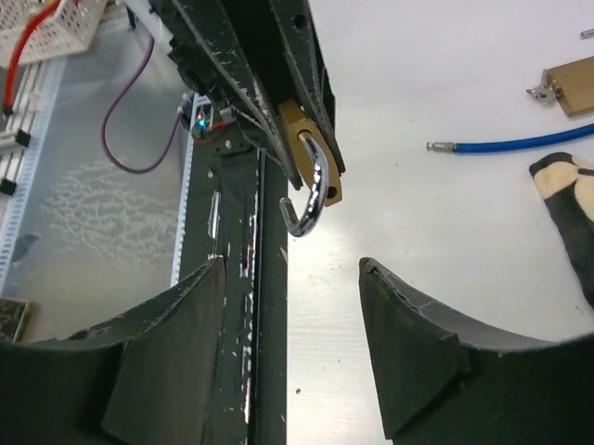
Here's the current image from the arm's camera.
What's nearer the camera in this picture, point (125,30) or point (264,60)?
Point (264,60) is in front.

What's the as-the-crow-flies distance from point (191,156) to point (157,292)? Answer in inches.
Around 8.5 inches, point to point.

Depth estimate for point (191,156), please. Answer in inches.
Depth: 22.4 inches.

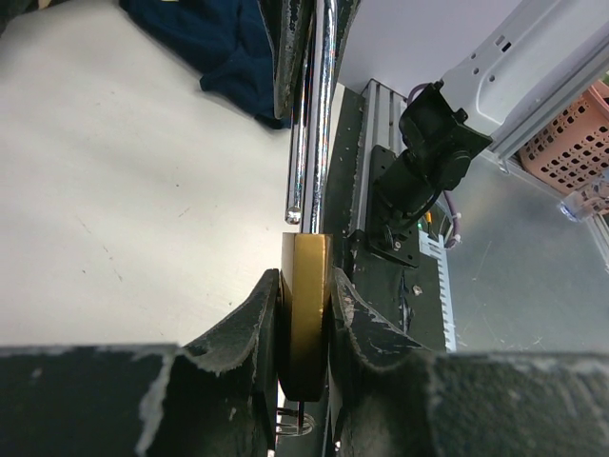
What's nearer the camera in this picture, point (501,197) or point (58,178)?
Point (58,178) is in front.

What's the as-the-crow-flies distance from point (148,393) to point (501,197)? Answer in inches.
Around 27.5 inches, point to point.

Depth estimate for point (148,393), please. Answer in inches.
Depth: 1.2 inches.

